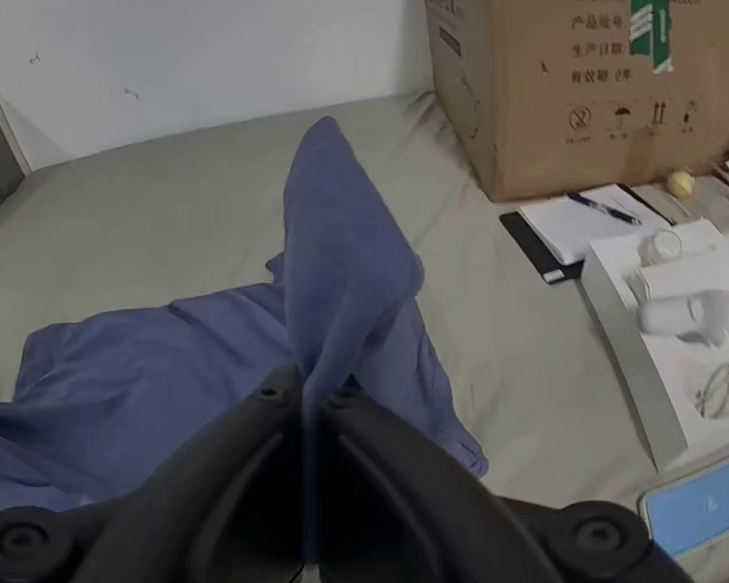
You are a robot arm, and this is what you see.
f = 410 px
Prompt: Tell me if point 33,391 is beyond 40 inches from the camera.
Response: no

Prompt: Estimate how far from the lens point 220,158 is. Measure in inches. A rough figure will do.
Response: around 37 inches

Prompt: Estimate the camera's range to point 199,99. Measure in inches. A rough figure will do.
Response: around 42 inches

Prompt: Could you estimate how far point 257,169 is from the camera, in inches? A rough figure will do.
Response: around 34 inches

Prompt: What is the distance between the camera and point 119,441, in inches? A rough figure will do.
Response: around 16 inches

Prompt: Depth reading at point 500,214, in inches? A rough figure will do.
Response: around 25 inches

